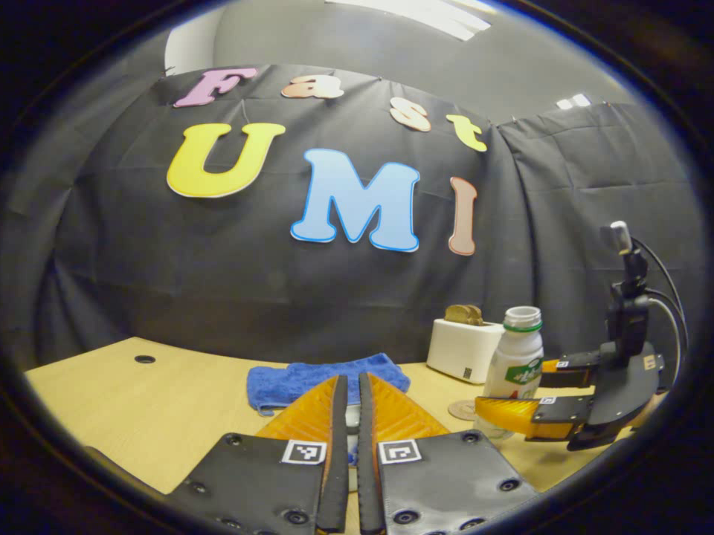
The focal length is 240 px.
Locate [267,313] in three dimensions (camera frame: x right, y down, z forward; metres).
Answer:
(-0.225, 0.130, 0.567)

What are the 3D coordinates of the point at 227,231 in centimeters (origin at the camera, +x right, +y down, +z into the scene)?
(-32.5, -10.5, 54.1)

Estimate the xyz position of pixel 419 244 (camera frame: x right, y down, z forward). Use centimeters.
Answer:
(18.4, -7.7, 69.5)

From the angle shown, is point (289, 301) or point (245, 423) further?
point (289, 301)

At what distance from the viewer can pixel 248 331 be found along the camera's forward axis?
0.554m

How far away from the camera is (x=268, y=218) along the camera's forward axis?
0.573 m

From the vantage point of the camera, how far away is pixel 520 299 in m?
0.774

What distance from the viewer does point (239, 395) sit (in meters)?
0.364

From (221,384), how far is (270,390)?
5.04 inches

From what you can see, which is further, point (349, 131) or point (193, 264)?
point (349, 131)

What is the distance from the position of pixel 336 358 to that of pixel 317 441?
0.588m

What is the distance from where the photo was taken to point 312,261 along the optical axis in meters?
0.601

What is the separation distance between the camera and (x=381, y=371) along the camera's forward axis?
515mm

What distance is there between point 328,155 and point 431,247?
0.440 metres

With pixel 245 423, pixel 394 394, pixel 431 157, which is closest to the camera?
pixel 394 394

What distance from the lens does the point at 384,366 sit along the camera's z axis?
541mm

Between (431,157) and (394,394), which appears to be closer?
(394,394)

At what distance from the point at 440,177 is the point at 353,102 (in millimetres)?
465

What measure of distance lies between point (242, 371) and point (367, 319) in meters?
0.364

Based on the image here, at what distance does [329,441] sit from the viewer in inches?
2.58

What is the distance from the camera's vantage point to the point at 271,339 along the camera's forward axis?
57.1 cm

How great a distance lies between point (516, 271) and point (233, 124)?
116.7cm

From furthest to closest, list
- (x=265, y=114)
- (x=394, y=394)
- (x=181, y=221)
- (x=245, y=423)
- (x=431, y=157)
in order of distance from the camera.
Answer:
1. (x=431, y=157)
2. (x=265, y=114)
3. (x=181, y=221)
4. (x=245, y=423)
5. (x=394, y=394)
